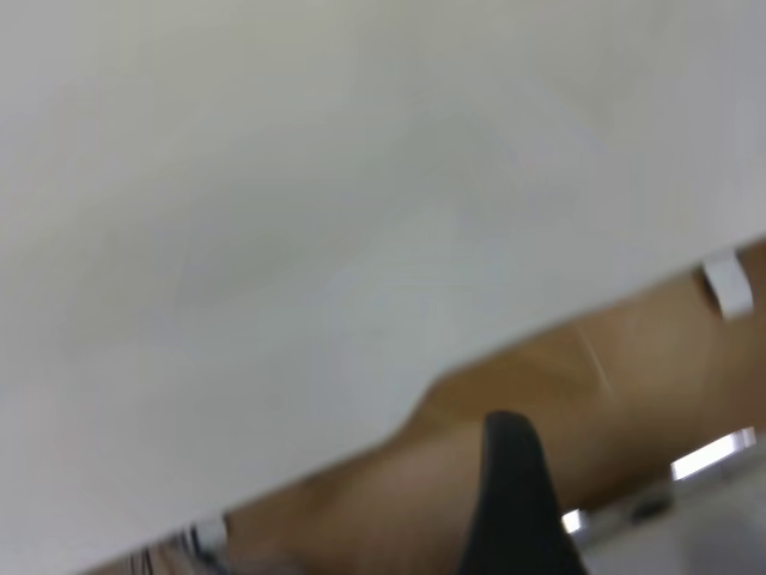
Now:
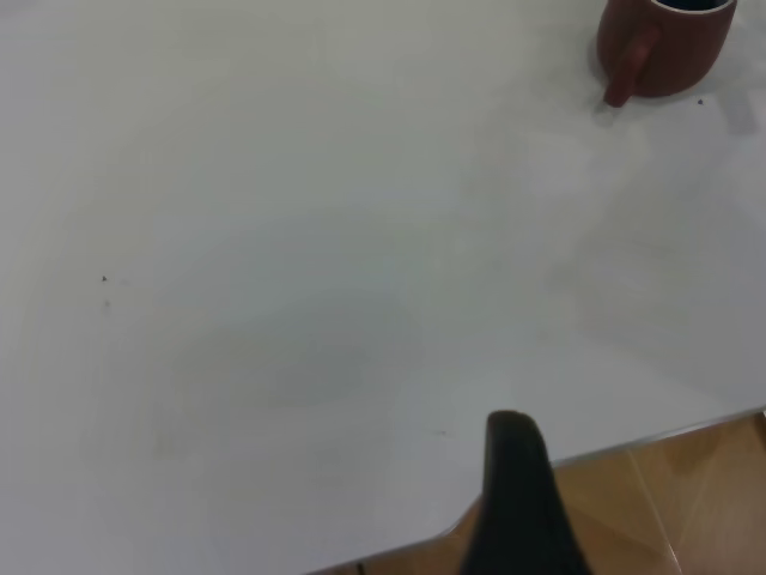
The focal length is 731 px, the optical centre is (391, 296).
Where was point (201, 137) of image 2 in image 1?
[68, 27]
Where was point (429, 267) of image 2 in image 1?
[348, 158]
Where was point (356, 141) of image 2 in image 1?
[249, 17]
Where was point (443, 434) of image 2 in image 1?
[383, 336]
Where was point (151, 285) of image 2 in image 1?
[41, 210]
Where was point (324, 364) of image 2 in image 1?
[249, 278]
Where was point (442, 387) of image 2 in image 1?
[376, 288]
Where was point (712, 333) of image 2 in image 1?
[646, 198]
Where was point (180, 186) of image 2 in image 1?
[53, 90]
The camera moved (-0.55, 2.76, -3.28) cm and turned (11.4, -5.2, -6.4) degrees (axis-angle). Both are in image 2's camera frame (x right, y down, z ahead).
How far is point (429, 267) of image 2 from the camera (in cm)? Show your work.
Match in image 1: (348, 158)
Lens distortion: small
With the camera's turn undone = (348, 158) rotated by (-11.4, 5.2, 6.4) degrees = (422, 305)
Shift in y = 305 - 267 = 38 px
Pixels from centre = 305 - 296 = 9 px
Depth = (focal length * move down - pixels from centre * move ahead) / shift = (731 * 2.76 - 9 * (-3.28)) / 38 = (2017.56 - (-29.52)) / 38 = 2047.08 / 38 = 53.9 cm
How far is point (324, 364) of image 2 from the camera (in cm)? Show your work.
Match in image 1: (249, 278)
Lens distortion: small
With the camera's turn undone = (249, 278) rotated by (-11.4, 5.2, 6.4) degrees = (310, 412)
Shift in y = 412 - 364 = 48 px
Pixels from centre = 412 - 296 = 116 px
Depth = (focal length * move down - pixels from centre * move ahead) / shift = (731 * 2.76 - 116 * (-3.28)) / 48 = (2017.56 - (-380.48)) / 48 = 2398.04 / 48 = 50.0 cm
